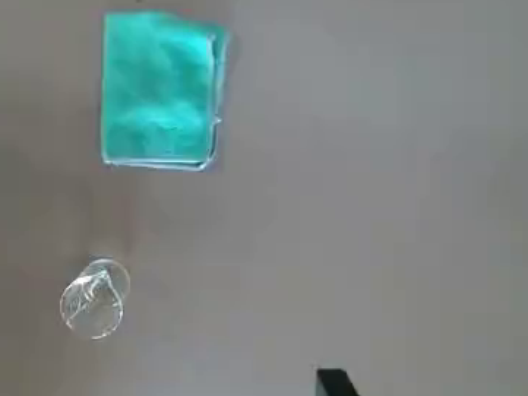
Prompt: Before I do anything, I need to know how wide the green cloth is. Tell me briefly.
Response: The green cloth is approximately 115 mm in width.

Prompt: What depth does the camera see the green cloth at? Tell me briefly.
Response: The range from the camera to the green cloth is 538 mm.

